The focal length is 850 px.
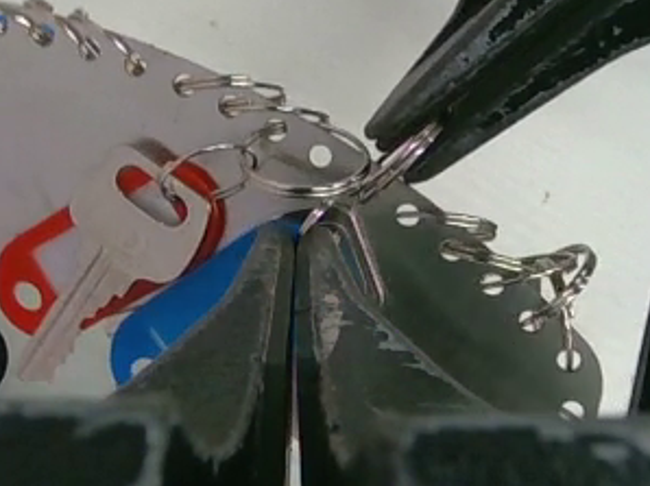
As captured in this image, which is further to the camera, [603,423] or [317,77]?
[317,77]

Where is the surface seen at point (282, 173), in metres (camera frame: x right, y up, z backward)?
(-0.008, 0.013, -0.150)

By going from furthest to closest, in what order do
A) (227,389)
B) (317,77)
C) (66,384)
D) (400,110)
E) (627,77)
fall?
(627,77)
(317,77)
(66,384)
(400,110)
(227,389)

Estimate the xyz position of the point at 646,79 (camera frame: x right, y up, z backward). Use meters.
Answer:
(0.116, 0.059, -0.303)

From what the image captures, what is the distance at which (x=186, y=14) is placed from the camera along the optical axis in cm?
24.5

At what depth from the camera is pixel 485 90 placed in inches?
5.22

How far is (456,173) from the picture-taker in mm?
261

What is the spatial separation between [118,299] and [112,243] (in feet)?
0.034

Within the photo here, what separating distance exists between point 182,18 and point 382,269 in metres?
0.128

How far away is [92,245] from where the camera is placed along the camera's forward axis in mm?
155

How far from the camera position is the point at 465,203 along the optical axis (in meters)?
0.258

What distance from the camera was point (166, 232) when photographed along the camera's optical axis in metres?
0.153

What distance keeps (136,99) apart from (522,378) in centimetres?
8.4

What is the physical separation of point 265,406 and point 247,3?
0.197 metres

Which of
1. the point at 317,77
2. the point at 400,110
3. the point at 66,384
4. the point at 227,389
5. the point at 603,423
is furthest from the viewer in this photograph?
the point at 317,77

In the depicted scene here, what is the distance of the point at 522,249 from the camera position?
0.856ft

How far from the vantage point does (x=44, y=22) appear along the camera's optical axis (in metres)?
0.153

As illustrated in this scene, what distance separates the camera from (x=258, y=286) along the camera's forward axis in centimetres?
11.4

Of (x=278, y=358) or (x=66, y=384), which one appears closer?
(x=278, y=358)

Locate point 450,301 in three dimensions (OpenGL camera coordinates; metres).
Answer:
(0.022, -0.010, -0.151)

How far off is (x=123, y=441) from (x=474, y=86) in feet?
0.357

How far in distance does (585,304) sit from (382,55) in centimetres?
9.8

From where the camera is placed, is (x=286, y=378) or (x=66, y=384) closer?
(x=286, y=378)
